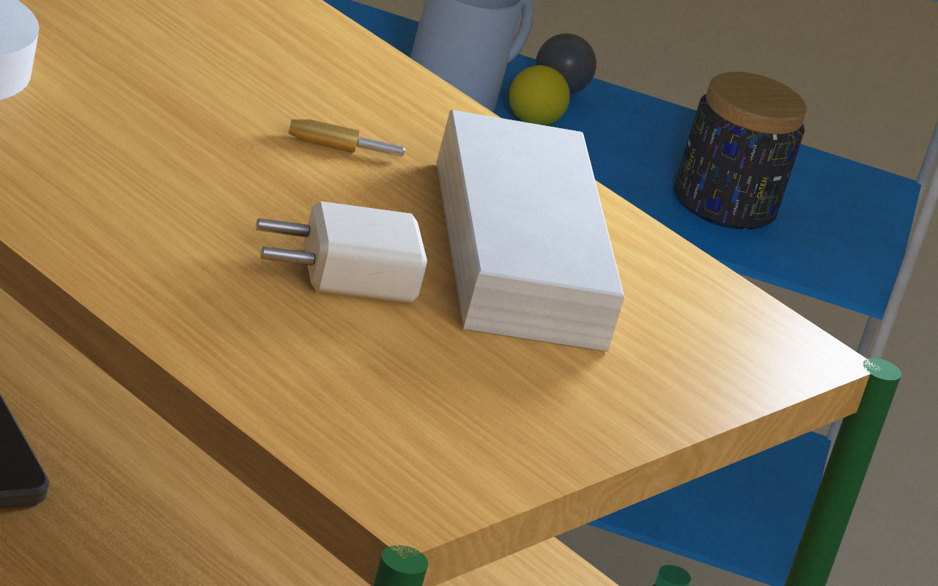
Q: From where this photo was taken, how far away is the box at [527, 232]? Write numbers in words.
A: one hundred four centimetres
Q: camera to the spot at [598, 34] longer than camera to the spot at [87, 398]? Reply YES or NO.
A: YES
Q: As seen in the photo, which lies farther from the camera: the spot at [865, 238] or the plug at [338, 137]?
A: the spot at [865, 238]
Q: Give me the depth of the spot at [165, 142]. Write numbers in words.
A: one hundred nine centimetres
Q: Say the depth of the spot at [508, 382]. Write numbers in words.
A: one hundred centimetres
